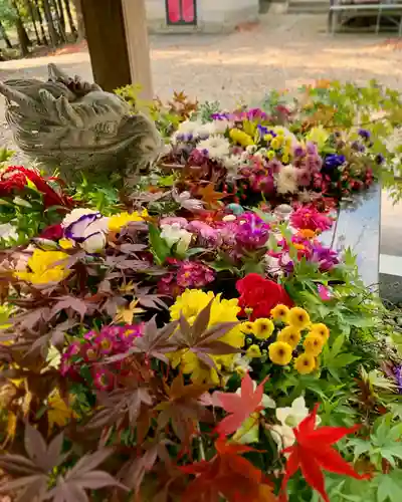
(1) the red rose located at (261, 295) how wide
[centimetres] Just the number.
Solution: 6.2
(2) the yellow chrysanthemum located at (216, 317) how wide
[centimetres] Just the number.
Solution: 8.6
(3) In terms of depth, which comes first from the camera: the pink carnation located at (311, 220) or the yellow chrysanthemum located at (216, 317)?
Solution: yellow chrysanthemum
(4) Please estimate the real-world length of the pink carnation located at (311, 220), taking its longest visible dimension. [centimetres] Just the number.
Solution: 6.4
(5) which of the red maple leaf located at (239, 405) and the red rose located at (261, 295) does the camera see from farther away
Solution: red rose
